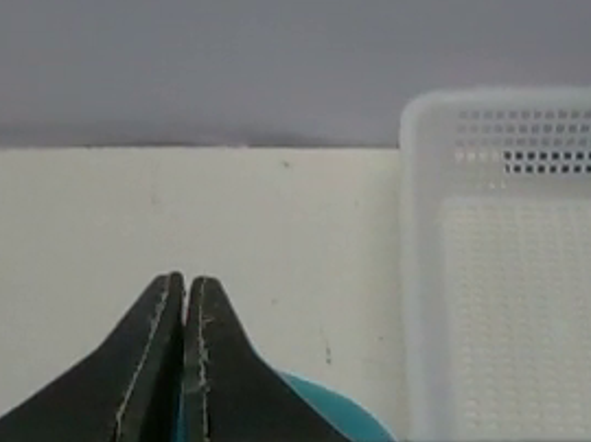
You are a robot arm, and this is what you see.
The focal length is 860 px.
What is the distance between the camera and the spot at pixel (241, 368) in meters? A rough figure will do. About 0.10 m.
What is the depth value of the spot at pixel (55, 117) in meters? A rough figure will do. Depth: 0.85 m.
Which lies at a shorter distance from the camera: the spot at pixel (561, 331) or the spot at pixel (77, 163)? The spot at pixel (561, 331) is nearer.
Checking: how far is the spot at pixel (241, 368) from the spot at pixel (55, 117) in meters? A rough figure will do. They're about 0.79 m apart.
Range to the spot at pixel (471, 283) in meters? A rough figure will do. The camera is 0.75 m from the spot at pixel (471, 283).
